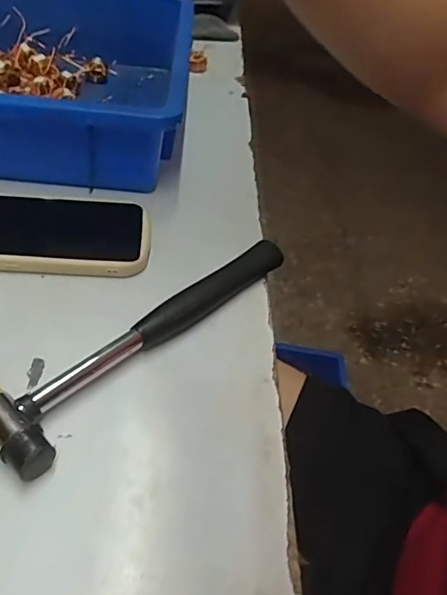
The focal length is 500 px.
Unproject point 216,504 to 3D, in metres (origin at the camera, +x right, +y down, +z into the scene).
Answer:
(-0.005, 0.107, 0.250)

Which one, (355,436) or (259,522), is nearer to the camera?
(259,522)

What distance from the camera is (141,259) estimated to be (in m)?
0.36

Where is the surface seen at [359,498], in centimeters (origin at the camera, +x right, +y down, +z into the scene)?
(10.3, 16.1, 40.7)

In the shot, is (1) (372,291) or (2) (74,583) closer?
(2) (74,583)

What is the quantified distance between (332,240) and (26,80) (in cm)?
127.1

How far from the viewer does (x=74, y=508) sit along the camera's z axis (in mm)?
231

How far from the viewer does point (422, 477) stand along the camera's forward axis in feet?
1.33

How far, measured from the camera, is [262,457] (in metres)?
0.27

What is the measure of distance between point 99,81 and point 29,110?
22.9 centimetres

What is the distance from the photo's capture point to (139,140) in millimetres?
390

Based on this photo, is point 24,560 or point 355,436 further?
point 355,436

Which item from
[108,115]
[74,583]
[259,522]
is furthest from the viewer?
[108,115]

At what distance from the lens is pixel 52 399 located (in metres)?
0.26

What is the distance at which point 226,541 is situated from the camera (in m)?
0.24

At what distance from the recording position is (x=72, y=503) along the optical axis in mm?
233

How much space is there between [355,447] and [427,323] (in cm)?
113.4

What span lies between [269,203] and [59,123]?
4.717ft

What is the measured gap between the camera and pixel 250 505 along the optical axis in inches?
9.96

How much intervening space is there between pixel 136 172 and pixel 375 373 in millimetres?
1023

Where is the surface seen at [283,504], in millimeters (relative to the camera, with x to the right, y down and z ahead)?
(28, 107, 256)

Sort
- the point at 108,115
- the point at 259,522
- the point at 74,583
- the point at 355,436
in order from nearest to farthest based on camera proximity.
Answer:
the point at 74,583
the point at 259,522
the point at 108,115
the point at 355,436

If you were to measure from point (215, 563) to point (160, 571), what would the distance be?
2.6 centimetres
